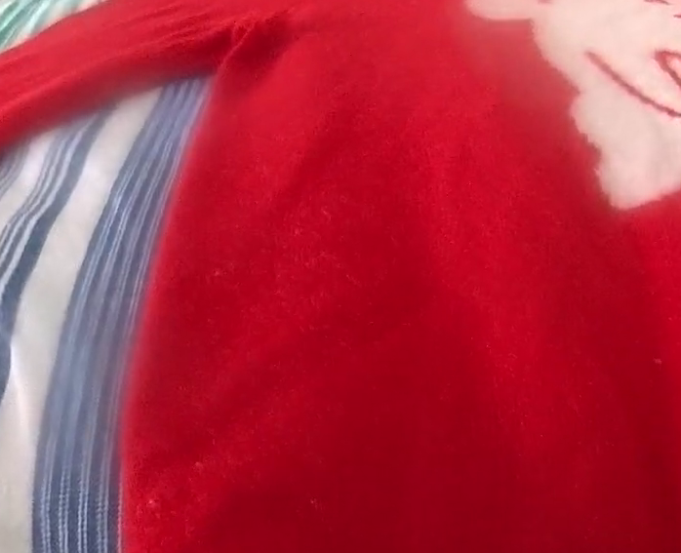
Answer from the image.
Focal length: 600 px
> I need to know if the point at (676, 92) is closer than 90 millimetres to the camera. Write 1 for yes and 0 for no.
0
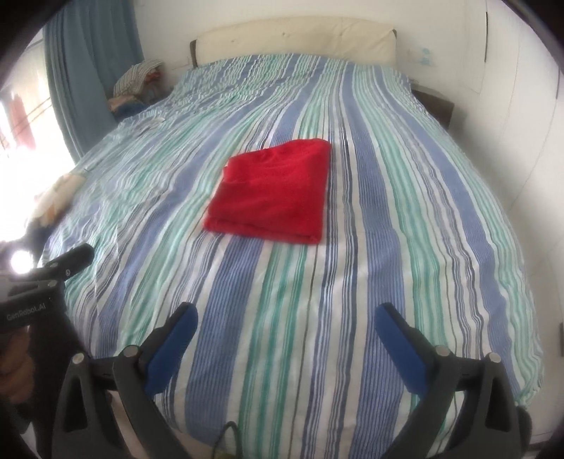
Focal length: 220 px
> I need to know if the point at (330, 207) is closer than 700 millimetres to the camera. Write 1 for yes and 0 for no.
1
